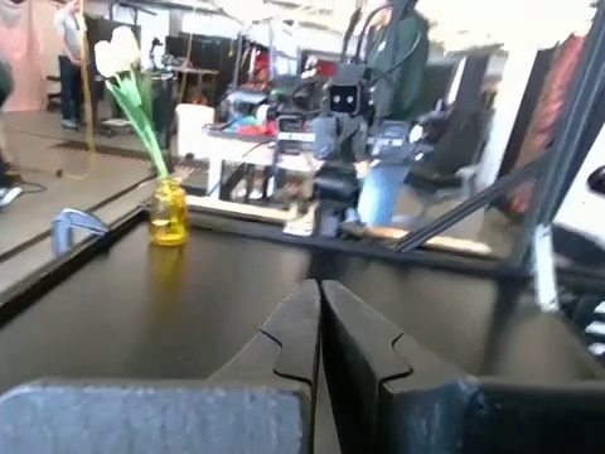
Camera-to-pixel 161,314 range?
roughly 0.496 metres
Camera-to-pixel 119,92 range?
roughly 0.570 metres
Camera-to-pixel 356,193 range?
roughly 0.743 metres
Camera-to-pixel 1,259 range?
roughly 2.227 metres
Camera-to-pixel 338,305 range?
roughly 0.087 metres
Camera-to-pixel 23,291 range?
roughly 0.472 metres
